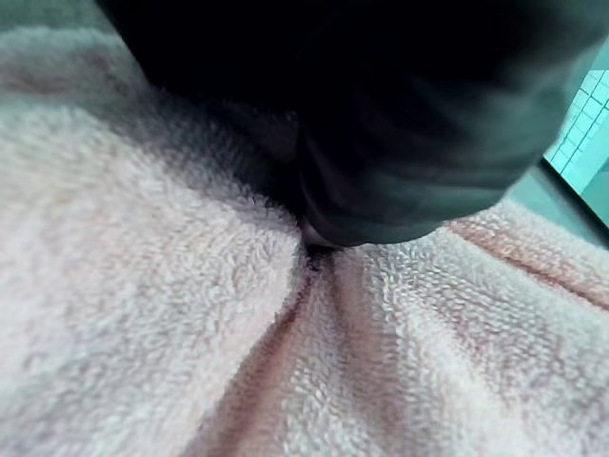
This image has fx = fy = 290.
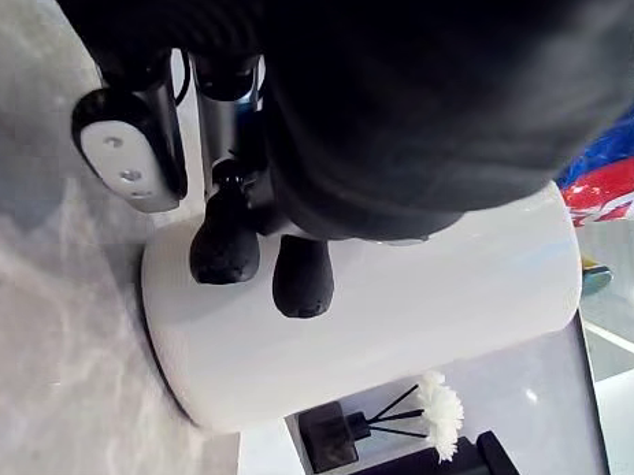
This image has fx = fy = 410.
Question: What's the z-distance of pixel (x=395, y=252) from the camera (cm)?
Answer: 13.2 cm

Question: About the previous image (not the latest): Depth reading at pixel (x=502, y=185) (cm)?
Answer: 9.4 cm

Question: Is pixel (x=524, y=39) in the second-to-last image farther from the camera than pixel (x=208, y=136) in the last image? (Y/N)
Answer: N

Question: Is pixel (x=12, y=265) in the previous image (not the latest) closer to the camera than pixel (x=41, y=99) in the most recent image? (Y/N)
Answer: Y

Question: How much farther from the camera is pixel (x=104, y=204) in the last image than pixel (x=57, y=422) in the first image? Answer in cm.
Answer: 4.9 cm

